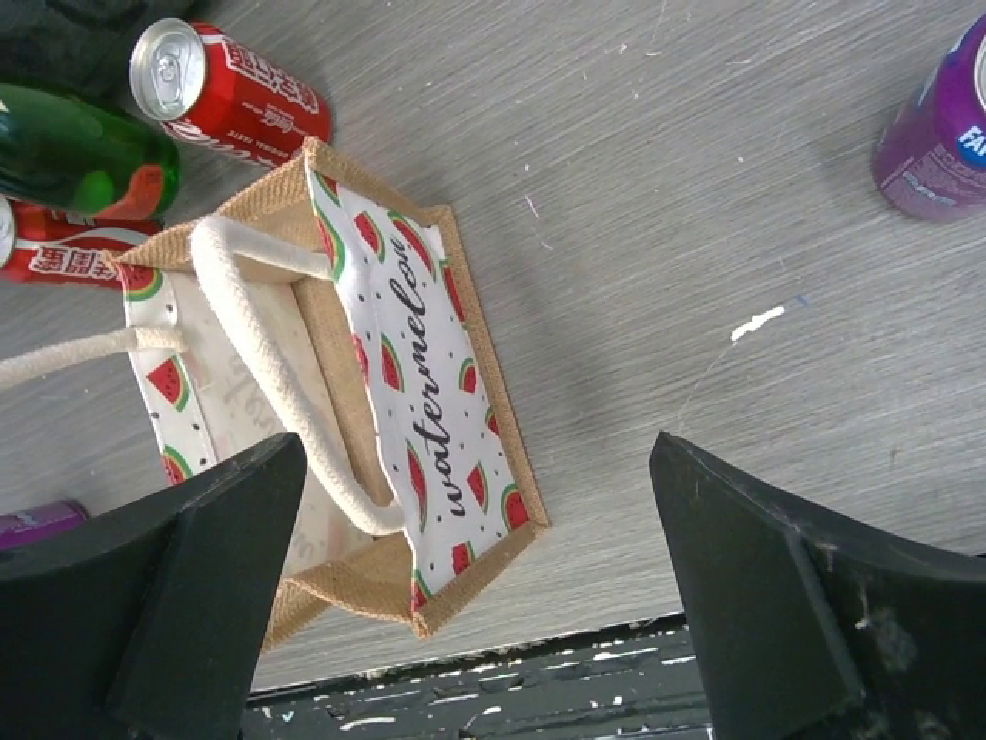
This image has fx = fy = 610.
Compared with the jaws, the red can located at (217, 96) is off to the left.
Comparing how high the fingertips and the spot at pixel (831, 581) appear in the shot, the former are higher.
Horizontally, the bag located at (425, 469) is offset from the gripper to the left.
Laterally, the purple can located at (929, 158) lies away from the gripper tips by 182mm to the right.
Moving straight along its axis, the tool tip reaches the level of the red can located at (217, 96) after 248mm.
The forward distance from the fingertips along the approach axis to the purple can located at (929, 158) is 142mm.
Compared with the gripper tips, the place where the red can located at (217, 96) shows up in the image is higher.
